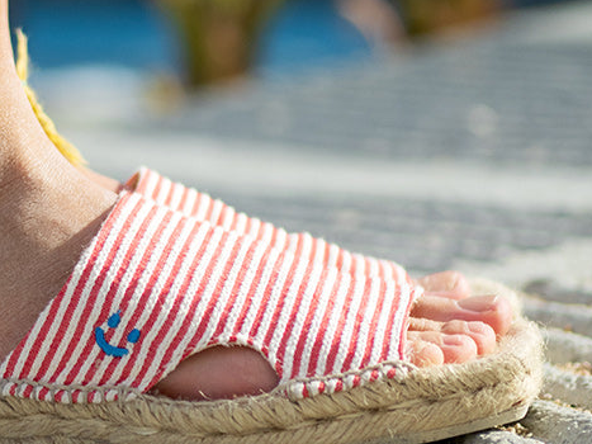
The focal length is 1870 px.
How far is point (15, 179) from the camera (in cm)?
60.5
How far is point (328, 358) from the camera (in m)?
0.584
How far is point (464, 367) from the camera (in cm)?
58.5
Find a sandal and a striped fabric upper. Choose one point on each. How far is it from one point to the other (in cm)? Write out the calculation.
Sandal: pixel (129, 354), depth ≈ 58.3 cm
Striped fabric upper: pixel (204, 305), depth ≈ 58.9 cm
Difference across the image ≈ 2.8 cm
Depth difference = 58.9 - 58.3 = 0.6 cm
Total distance = √(difference across the image² + depth difference²) = √(2.8² + 0.6²) = 2.9 cm
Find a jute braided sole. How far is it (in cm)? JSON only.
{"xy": [94, 430], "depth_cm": 58.2}
